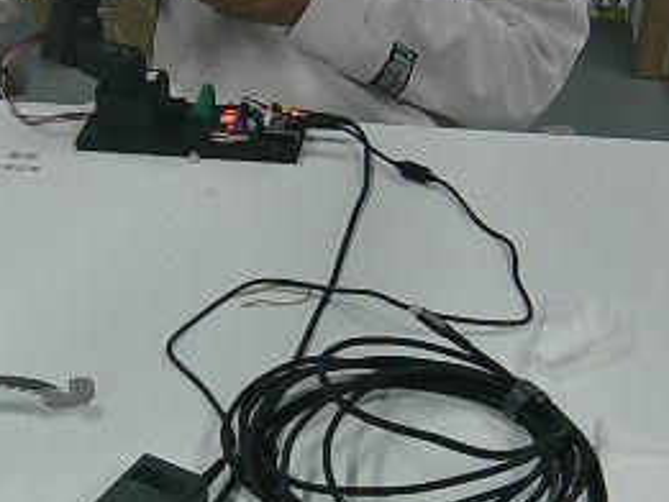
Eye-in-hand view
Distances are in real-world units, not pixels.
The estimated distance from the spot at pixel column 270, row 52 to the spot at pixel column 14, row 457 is 66.8 cm.
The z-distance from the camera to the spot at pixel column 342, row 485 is 70.0 cm.
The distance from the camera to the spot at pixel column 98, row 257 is 91.2 cm.
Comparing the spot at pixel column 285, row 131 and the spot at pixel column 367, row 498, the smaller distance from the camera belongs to the spot at pixel column 367, row 498.
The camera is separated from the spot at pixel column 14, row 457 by 71.7 cm.
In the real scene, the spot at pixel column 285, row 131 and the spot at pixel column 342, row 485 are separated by 43.8 cm, point to point.
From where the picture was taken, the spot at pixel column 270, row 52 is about 128.2 cm away.
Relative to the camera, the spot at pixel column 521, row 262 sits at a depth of 91.5 cm.
